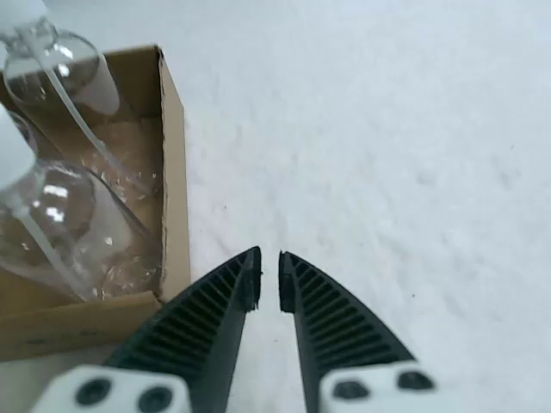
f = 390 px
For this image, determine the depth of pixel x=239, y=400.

18.4 centimeters

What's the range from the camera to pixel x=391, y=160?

24.8 centimeters

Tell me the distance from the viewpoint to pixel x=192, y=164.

25.6 centimeters

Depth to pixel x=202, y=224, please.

23.3 centimeters

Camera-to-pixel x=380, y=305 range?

20.2 centimeters

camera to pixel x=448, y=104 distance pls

26.9 centimeters

